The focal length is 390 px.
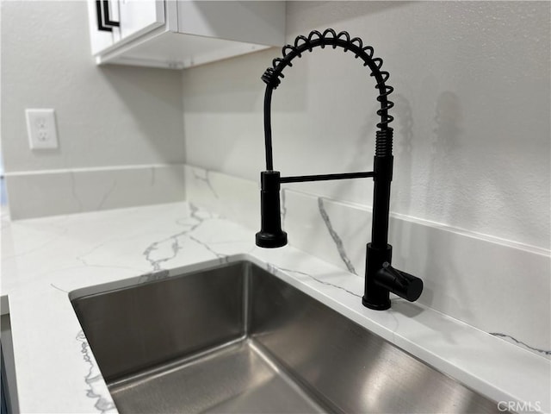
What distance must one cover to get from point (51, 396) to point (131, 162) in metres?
1.00

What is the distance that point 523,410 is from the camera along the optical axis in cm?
45

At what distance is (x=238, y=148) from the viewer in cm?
115

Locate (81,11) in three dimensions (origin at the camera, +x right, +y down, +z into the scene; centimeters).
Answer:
(-58, -59, 117)

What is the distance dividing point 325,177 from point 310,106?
12.3 inches

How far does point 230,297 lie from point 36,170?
0.76 meters

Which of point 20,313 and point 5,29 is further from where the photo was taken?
point 5,29

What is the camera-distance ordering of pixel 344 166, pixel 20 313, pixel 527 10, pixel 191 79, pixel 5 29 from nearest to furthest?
pixel 527 10
pixel 20 313
pixel 344 166
pixel 5 29
pixel 191 79

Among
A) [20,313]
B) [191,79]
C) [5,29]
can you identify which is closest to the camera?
[20,313]

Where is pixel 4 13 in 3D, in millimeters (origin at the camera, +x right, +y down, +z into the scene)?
(-747, -533, 1078)

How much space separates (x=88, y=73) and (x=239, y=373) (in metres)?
1.01

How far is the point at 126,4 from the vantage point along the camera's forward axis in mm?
874

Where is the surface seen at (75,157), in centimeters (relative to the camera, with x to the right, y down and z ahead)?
(-64, -16, 125)

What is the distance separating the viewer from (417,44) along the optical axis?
25.1 inches

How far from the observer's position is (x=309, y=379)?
78 centimetres

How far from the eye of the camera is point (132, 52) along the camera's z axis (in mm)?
1093

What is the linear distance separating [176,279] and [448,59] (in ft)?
2.20

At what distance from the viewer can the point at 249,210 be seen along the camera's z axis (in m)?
1.11

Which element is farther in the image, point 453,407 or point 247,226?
point 247,226

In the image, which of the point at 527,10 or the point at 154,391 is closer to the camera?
the point at 527,10

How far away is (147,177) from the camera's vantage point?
1.38 meters

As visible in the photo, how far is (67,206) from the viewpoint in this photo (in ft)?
4.13

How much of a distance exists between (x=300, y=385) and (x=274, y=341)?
4.6 inches
